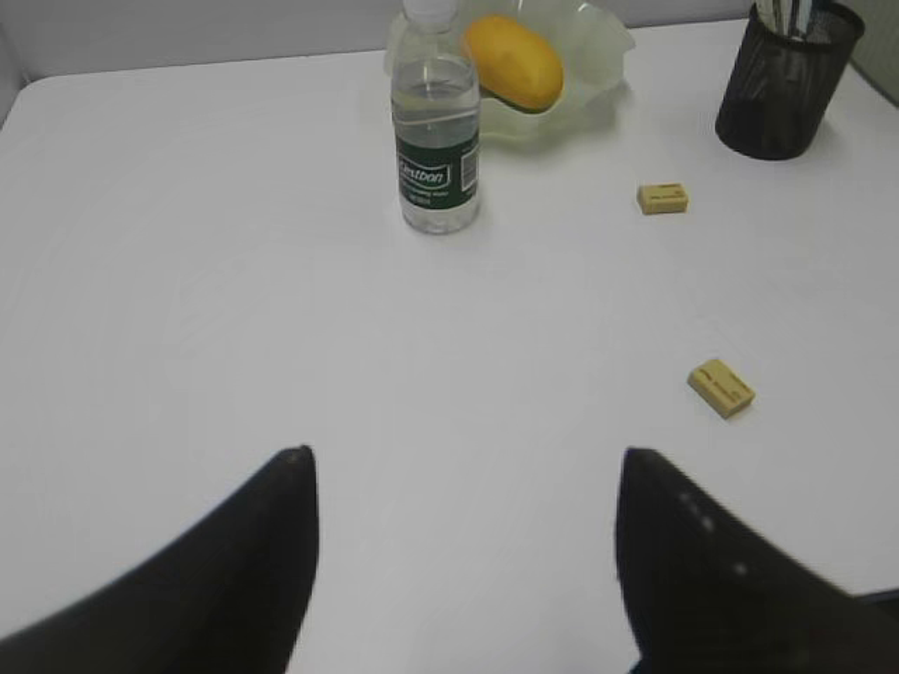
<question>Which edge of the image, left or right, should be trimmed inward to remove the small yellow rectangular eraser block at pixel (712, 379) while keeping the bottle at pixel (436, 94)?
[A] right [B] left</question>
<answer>A</answer>
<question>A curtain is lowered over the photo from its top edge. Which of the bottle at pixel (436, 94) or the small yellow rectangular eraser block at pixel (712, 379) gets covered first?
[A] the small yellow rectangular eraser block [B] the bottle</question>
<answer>B</answer>
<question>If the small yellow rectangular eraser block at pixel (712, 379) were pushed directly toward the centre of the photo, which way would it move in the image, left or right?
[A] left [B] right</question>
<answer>A</answer>
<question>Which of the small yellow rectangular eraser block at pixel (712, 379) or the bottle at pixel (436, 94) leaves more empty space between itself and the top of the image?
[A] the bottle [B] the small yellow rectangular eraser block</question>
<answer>B</answer>
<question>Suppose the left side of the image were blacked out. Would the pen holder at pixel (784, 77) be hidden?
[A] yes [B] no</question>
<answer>B</answer>
